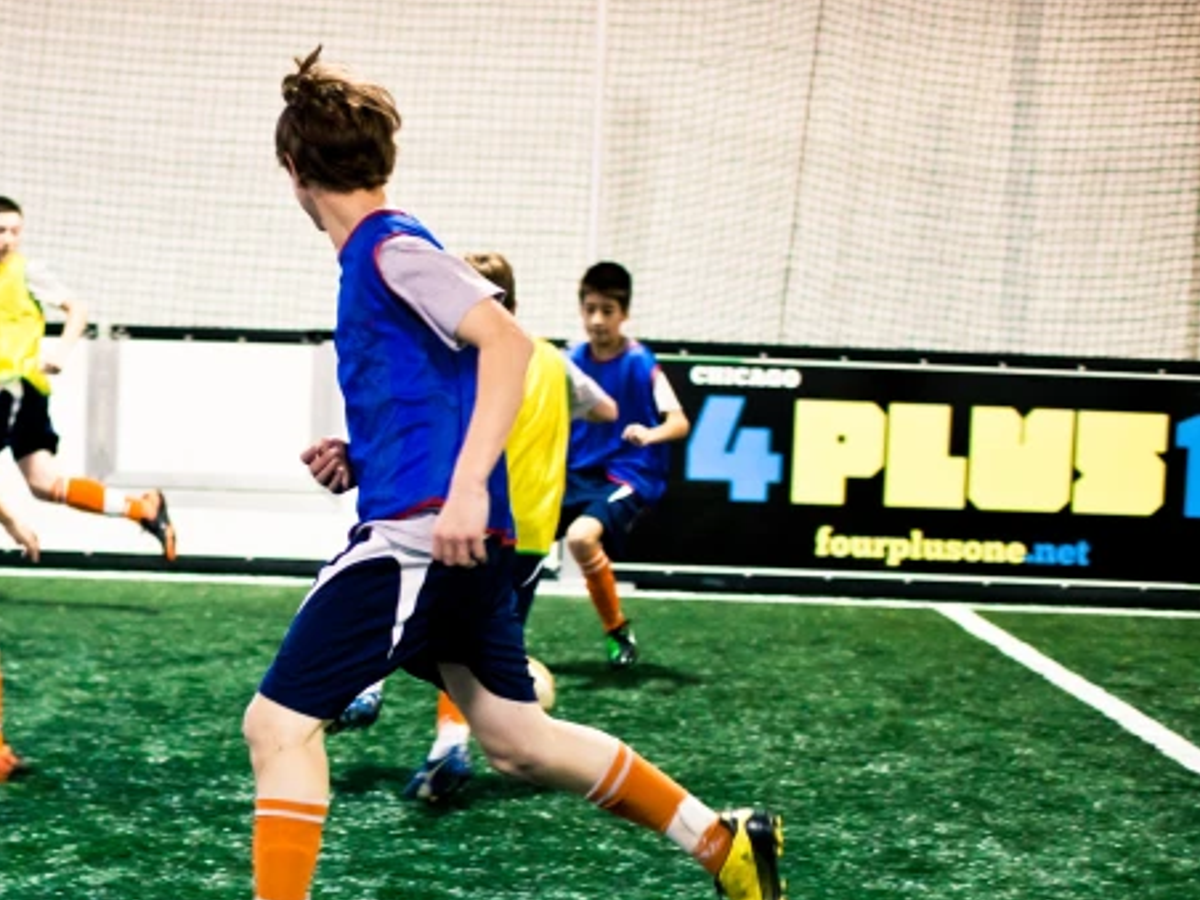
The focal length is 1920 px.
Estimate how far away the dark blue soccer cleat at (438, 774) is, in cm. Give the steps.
Edge pixels: (411, 799), (468, 746)
Physical size ≈ 20.6 cm
Size in the image = √((468 − 411)² + (799 − 746)²) = 78 px
Depth = focal length × physical size / size in the image = 1920 × 20.6 / 78 = 507.1 cm
